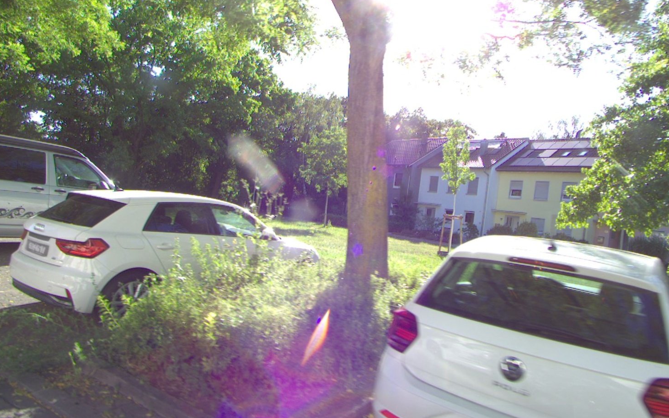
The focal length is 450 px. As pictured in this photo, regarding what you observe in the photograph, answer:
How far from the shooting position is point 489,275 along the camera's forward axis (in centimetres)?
262

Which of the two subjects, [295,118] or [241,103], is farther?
[295,118]

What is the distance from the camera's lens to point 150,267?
4.78 m

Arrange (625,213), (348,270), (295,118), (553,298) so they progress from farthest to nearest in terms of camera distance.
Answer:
1. (295,118)
2. (625,213)
3. (348,270)
4. (553,298)

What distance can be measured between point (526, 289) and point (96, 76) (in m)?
31.5

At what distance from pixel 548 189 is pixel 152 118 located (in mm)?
29413

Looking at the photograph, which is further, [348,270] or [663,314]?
[348,270]

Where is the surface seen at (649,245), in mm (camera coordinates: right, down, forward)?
(19387, 2182, 26820)

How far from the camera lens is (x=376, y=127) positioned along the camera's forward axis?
525cm

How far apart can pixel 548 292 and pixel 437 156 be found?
4168cm

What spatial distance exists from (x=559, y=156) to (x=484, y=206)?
22.7ft

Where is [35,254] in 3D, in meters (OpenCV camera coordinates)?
(-3.03, 0.44, 4.73)

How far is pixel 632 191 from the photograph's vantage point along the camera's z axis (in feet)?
41.1

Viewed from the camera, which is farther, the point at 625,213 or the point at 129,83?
the point at 129,83

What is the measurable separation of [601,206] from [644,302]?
1645 cm

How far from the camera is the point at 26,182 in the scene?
851cm

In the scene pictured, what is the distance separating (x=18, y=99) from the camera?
26978 millimetres

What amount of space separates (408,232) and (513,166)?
32.4 feet

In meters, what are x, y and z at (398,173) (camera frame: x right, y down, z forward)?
(6.12, -3.22, 42.52)

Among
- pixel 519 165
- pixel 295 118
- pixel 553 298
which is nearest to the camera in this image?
pixel 553 298

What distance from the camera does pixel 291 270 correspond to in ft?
18.1

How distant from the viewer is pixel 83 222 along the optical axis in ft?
15.1

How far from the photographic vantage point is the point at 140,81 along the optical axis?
31.5m
